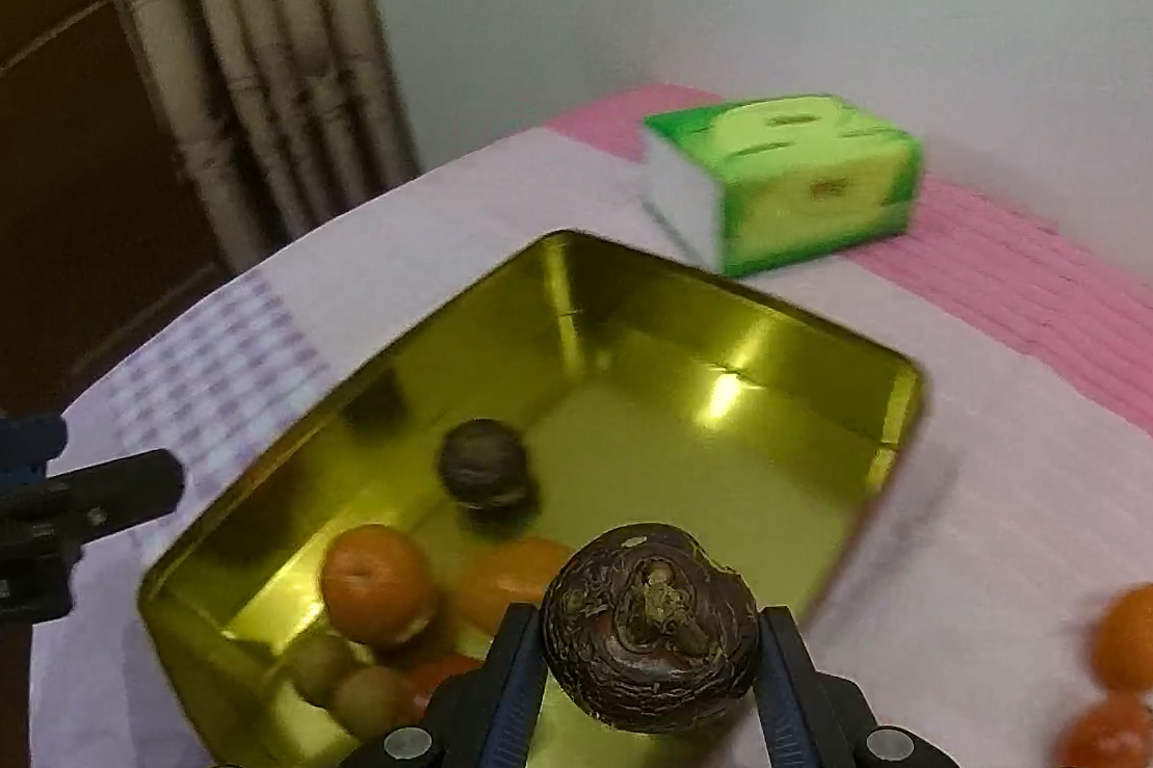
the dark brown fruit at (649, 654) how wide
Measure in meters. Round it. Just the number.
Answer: 0.04
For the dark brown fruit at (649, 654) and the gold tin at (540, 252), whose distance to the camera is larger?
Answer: gold tin
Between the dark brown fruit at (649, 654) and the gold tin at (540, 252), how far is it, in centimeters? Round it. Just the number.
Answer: 21
